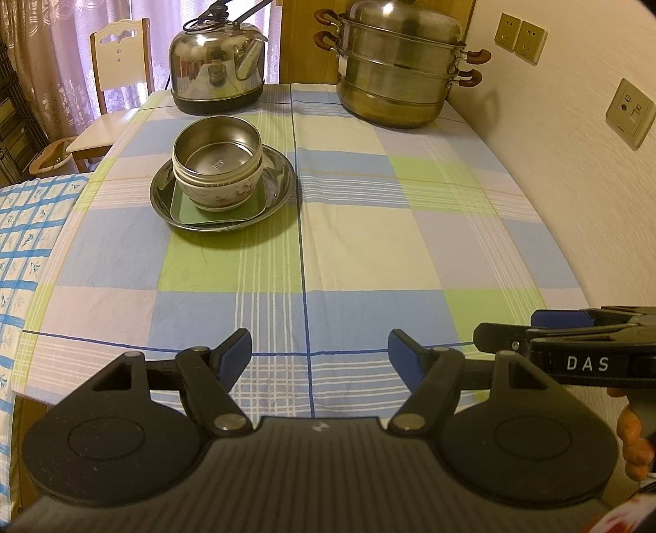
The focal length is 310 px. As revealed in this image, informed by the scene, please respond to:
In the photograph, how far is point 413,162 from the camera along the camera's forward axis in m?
0.530

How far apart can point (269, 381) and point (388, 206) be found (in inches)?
11.87

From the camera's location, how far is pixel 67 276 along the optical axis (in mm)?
312

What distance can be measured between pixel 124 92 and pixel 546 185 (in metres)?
1.946

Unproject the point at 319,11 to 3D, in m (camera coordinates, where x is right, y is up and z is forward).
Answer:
(-0.001, 0.561, 0.522)

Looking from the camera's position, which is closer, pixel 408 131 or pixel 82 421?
pixel 82 421

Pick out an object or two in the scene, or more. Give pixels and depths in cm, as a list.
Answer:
- tiered steamer pot (397, 78): 50.2 cm
- checked tablecloth (230, 262): 35.9 cm
- bench (410, 245): 40.1 cm
- steel kettle (217, 74): 51.8 cm
- wooden chair (119, 57): 106.5 cm

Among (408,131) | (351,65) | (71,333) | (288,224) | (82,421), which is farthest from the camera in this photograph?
(408,131)

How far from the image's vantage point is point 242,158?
0.384 metres

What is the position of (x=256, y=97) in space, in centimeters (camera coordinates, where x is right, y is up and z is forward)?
(-14.5, 37.3, 62.5)

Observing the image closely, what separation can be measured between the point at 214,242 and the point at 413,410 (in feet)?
1.155

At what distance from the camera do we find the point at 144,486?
36mm

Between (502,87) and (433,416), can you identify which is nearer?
(433,416)

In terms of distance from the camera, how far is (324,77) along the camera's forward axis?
721 mm

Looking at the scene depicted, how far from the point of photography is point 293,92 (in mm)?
686

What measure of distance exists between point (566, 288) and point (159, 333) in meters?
0.583

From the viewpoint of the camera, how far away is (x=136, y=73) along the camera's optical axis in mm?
1164

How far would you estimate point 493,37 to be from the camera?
514 mm
